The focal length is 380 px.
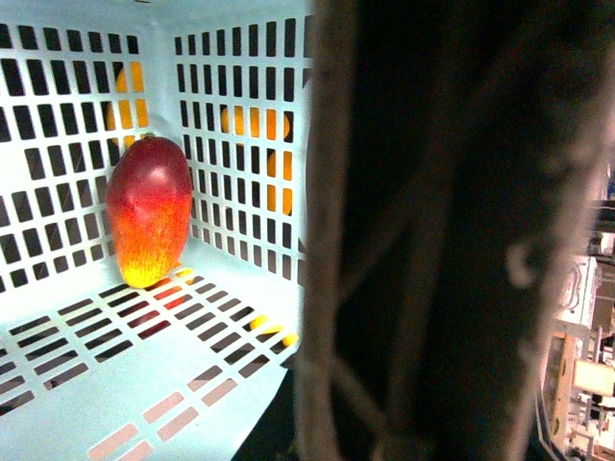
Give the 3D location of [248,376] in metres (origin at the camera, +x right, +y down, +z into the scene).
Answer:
(-0.038, 0.091, 0.247)

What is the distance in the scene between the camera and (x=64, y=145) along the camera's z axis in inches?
10.10

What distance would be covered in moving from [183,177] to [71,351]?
140 mm

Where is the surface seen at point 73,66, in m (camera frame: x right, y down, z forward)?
(-0.154, -0.111, 0.250)

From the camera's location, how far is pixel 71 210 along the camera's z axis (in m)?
0.278

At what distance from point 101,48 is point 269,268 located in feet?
0.639

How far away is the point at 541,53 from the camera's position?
0.061 m

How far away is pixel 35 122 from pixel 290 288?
0.659 feet

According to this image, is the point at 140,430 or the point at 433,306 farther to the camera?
the point at 140,430

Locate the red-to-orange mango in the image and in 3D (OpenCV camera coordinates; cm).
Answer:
(149, 212), at (-11.2, -1.6, 27.3)

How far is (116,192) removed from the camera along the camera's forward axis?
265 millimetres

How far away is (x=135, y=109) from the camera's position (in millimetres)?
286

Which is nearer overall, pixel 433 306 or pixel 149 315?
pixel 433 306

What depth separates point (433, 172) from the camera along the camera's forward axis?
0.239 ft

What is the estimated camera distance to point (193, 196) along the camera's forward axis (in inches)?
12.51

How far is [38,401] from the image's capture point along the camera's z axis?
0.722ft

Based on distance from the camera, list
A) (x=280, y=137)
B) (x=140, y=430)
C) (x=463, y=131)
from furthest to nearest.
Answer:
(x=280, y=137) → (x=140, y=430) → (x=463, y=131)

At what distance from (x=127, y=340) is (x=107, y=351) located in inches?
0.52
